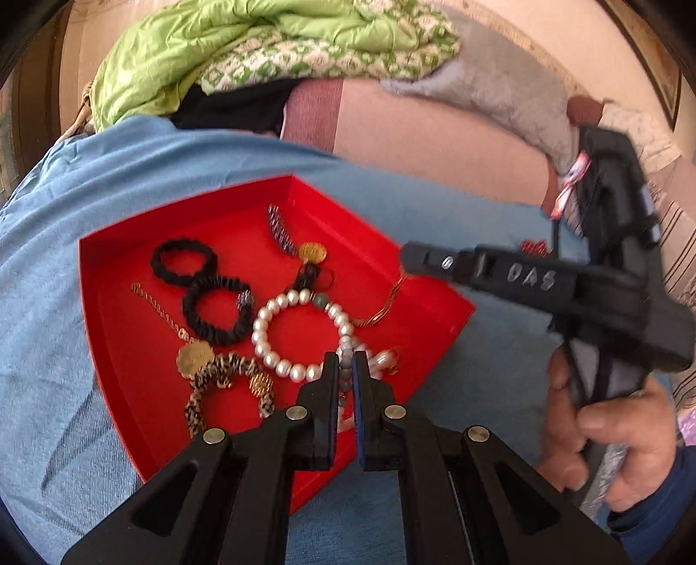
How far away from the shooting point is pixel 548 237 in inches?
19.23

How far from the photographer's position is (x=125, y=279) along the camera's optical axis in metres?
0.16

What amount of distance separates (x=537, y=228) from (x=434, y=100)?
38.2 cm

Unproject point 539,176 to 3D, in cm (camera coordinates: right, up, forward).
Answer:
(55.8, 32.8, 56.9)

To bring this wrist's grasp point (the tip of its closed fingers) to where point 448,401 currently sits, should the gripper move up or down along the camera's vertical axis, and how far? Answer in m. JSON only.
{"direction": "down", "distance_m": 0.044}

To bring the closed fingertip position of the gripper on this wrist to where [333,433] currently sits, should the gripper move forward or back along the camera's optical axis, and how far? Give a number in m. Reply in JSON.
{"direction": "back", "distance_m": 0.056}

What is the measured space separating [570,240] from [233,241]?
0.79m

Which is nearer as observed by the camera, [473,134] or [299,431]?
[299,431]

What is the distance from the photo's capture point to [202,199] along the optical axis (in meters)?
0.21

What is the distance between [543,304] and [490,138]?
24.92 inches

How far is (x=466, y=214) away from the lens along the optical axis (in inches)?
16.40

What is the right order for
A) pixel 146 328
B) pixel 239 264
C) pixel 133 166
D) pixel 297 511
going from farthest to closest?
pixel 133 166 → pixel 239 264 → pixel 146 328 → pixel 297 511

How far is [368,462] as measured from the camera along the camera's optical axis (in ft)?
0.22

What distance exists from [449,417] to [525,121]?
741 mm

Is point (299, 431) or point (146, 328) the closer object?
point (299, 431)

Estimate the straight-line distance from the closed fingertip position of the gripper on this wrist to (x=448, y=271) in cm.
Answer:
7.5

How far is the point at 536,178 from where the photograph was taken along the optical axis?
22.42 inches

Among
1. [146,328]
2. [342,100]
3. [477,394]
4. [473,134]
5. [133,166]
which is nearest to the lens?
[146,328]

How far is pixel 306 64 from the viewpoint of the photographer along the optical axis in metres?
0.37

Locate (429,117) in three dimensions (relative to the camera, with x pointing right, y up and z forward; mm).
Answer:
(178, 368, 463)

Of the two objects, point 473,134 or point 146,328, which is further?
point 473,134

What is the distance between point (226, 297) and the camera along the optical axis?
0.595ft

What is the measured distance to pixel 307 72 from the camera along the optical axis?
38.3 cm

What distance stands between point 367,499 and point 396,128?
0.57m

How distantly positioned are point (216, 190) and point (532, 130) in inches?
30.22

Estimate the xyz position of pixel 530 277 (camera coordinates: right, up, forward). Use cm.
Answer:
(6.9, 0.5, 8.2)

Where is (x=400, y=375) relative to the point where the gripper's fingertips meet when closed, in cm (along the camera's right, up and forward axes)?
(3.8, -2.4, 4.6)
